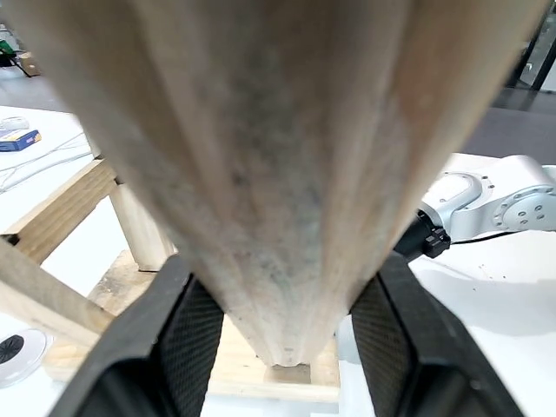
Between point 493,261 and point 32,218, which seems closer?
point 32,218

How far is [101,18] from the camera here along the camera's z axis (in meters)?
0.028

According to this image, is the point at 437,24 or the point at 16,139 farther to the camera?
the point at 16,139

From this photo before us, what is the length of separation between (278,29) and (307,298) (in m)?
0.056

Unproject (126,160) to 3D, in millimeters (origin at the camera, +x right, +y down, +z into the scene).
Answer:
(-24, -10, 40)

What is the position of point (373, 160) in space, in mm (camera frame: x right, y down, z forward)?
(14, -10, 39)

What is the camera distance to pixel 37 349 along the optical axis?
0.783 ft

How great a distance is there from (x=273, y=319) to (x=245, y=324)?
14 mm

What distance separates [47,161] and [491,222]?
76.0cm

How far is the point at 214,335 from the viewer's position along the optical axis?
0.253ft

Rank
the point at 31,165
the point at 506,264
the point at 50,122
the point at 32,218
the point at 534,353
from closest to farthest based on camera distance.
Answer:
1. the point at 32,218
2. the point at 534,353
3. the point at 506,264
4. the point at 31,165
5. the point at 50,122

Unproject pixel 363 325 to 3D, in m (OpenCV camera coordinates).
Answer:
(0.022, 0.027, 0.073)

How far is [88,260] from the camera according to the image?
334 millimetres

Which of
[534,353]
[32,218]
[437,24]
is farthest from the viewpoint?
[534,353]

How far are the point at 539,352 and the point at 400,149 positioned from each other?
33.8cm

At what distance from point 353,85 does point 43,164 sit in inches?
28.40

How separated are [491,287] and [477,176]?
0.484 ft

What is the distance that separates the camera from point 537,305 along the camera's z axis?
0.290m

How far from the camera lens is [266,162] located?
1.47 inches

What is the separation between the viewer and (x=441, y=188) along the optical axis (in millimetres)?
243

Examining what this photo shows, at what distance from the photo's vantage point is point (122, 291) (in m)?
0.274

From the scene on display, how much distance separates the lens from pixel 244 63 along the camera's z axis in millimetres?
29

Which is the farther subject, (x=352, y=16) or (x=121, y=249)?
(x=121, y=249)
